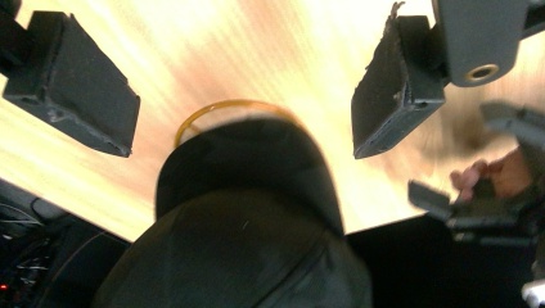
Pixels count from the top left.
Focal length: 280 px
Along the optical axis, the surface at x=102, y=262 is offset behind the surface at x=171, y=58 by 110.0 cm.
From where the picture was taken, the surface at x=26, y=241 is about 151.0 cm away.
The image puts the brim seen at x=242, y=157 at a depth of 27.1 cm.
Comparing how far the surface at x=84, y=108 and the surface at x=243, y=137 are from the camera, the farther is the surface at x=243, y=137.
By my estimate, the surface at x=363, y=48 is 22.8 cm from the camera.
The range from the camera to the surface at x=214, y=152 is 27.9 cm.
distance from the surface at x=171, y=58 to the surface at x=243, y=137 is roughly 9.6 cm
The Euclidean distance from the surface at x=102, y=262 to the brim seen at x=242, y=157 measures 142.3 cm.
